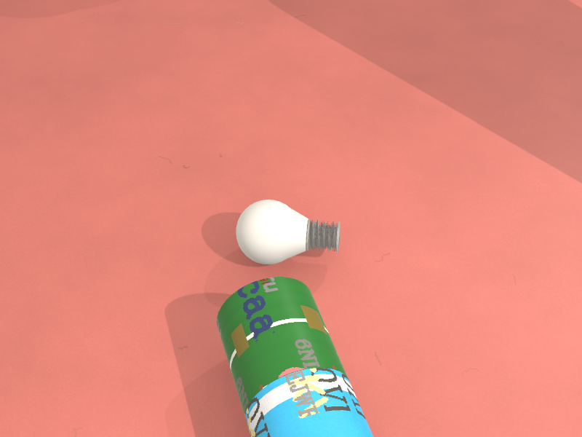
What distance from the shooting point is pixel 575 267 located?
0.964 ft

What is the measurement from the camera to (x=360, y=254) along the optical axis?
11.81 inches

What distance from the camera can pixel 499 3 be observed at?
0.435 m

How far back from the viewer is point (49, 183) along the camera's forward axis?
13.05 inches

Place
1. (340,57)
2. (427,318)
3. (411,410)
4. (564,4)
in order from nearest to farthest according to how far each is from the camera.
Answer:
(411,410) < (427,318) < (340,57) < (564,4)

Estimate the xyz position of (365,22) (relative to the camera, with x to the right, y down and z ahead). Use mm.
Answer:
(40, -105, 421)

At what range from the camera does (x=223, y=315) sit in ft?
0.815

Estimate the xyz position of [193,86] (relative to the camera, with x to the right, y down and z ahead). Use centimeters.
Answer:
(-4.7, -6.4, 38.1)

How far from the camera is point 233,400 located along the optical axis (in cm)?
25.4

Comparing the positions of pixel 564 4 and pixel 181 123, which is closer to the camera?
pixel 181 123

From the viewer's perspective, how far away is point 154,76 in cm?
38.7

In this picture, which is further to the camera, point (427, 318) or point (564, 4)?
point (564, 4)

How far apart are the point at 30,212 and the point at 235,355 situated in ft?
0.419

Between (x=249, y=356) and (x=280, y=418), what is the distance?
24mm

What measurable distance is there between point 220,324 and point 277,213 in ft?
0.168

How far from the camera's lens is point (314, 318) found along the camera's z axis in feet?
0.795

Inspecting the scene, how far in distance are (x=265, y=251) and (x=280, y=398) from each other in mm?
75

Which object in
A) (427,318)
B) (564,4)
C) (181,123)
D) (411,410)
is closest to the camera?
(411,410)

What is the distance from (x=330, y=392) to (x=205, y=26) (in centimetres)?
25.8

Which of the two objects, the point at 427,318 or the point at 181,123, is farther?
the point at 181,123

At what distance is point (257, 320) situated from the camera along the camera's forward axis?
0.779 feet

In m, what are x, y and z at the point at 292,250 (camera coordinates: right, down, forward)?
(0.001, 0.012, 0.286)

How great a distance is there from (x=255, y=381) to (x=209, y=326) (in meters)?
0.054
